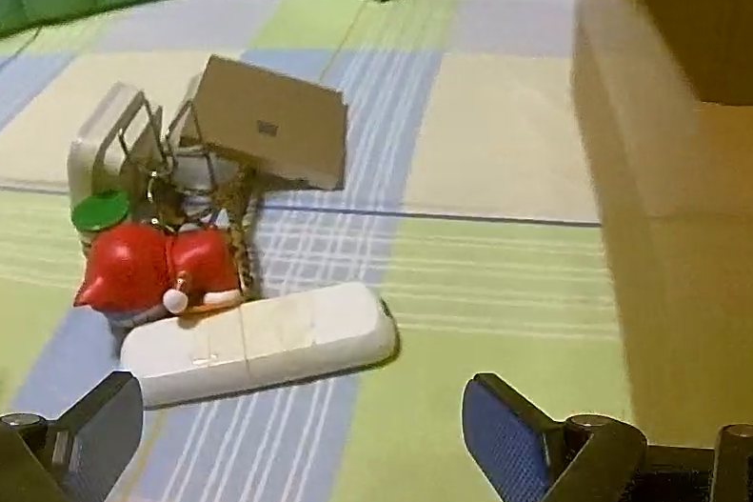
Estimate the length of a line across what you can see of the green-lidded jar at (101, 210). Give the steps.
True span ≈ 3.1 cm
Edges: (71, 221), (130, 201)
Apparent span = √((130 - 71)² + (221 - 201)²) = 62 px
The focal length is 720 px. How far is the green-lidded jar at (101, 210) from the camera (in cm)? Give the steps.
Depth = focal length · true span / apparent span = 720 · 3.1 / 62 = 36.0 cm
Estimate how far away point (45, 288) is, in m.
0.347
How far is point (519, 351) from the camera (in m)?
0.281
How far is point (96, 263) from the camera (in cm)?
30.0
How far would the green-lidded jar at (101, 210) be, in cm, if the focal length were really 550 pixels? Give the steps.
Depth = focal length · true span / apparent span = 550 · 3.1 / 62 = 27.5 cm
